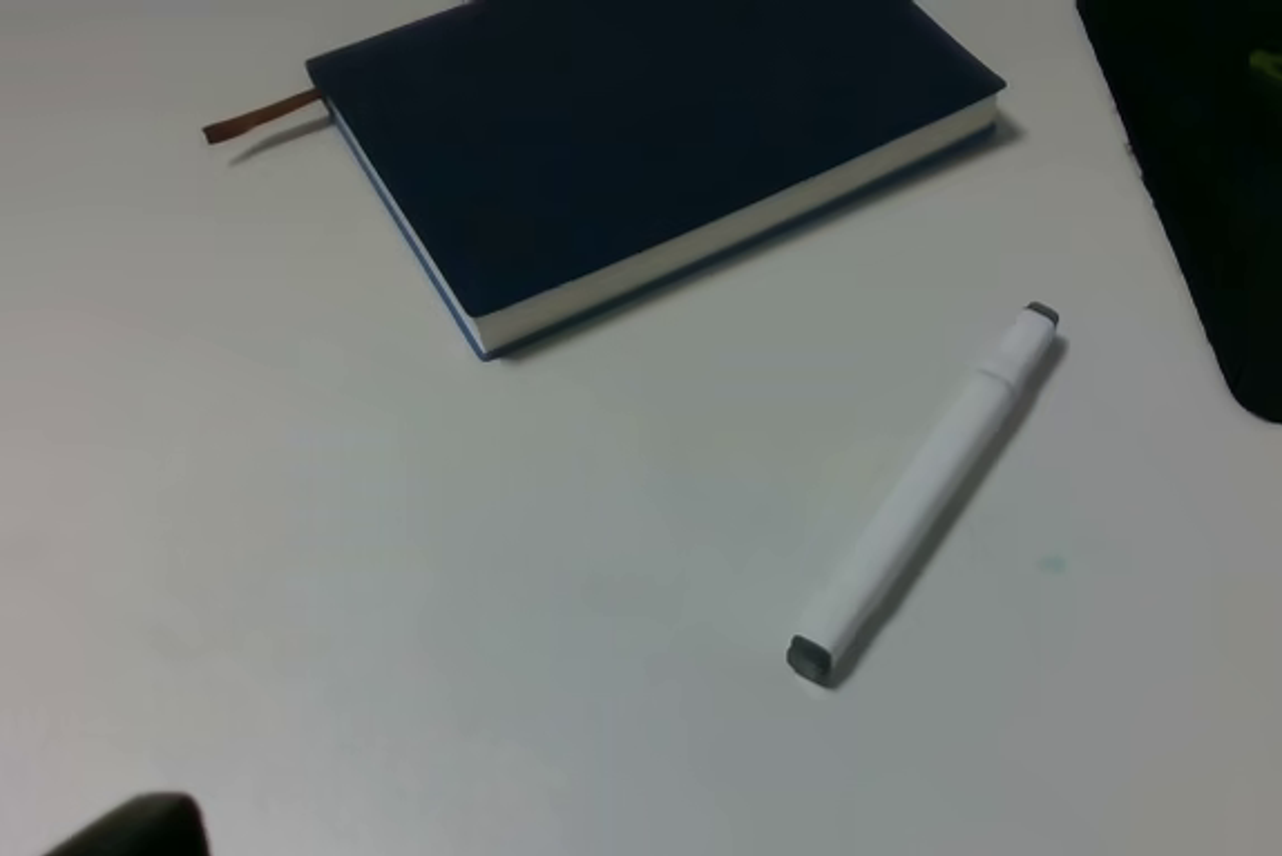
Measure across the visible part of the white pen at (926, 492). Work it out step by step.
True size ≈ 1.7 cm
Endpoints: (901, 476), (946, 505)
Size in pixels = √((946 - 901)² + (505 - 476)²) = 54 px
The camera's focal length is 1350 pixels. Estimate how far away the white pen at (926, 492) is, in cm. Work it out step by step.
Distance from the camera = focal length × true size / size in pixels = 1350 × 1.7 / 54 = 42.5 cm
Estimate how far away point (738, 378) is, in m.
0.45
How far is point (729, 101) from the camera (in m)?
0.50
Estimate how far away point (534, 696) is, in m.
0.39
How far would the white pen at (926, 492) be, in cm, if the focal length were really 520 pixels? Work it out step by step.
Distance from the camera = focal length × true size / size in pixels = 520 × 1.7 / 54 = 16.4 cm
